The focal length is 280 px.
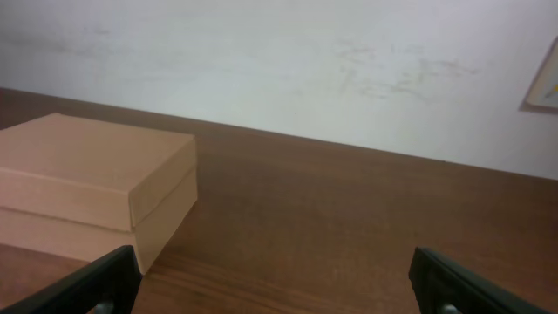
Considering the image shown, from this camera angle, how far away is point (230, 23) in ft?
1.863

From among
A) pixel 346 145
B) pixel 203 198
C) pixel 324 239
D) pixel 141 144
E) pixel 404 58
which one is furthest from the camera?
pixel 346 145

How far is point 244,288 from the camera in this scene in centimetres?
28.3

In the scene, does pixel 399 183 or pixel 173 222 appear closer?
pixel 173 222

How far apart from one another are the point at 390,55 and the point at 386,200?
0.917 ft

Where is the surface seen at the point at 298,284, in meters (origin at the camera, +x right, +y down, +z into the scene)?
(0.023, 0.134, 0.293)

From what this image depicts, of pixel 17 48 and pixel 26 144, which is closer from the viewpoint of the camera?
pixel 26 144

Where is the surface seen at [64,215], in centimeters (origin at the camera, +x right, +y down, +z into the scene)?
(-19.3, 5.4, 25.5)

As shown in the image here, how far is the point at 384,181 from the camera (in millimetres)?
496

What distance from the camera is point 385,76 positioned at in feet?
1.812

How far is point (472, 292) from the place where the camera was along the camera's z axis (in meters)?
0.066

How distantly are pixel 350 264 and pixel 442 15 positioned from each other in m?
0.458

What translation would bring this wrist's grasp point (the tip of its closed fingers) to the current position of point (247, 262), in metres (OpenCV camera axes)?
(-0.032, 0.083, 0.219)

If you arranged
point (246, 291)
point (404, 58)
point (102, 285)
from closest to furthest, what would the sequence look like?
point (102, 285) < point (246, 291) < point (404, 58)

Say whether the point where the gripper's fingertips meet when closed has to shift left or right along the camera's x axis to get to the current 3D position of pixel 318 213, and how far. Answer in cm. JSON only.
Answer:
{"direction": "right", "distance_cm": 6.0}

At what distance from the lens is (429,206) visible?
17.41 inches

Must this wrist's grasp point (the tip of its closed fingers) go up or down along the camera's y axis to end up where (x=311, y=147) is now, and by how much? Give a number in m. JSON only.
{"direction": "up", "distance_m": 0.052}

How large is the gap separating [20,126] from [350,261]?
0.415 meters

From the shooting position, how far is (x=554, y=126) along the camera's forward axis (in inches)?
20.91

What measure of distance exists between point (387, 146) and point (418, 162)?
6.9cm

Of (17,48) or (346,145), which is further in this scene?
(17,48)

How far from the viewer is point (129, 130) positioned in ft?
1.139

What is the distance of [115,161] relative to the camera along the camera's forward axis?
27.7cm

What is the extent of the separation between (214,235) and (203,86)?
396 mm

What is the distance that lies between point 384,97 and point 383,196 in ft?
0.729

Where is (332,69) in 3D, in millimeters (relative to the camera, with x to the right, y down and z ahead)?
(113, -174, 567)

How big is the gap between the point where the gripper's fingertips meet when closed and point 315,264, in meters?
0.244
